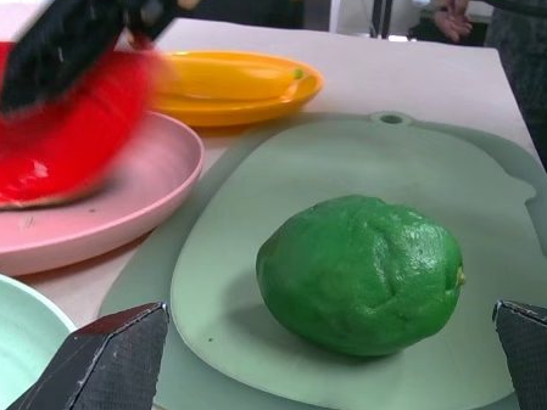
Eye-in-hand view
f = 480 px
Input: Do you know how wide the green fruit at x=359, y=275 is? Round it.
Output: roughly 0.06 metres
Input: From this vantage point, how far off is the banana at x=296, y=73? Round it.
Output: roughly 0.43 metres
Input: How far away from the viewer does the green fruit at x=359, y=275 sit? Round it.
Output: roughly 0.14 metres
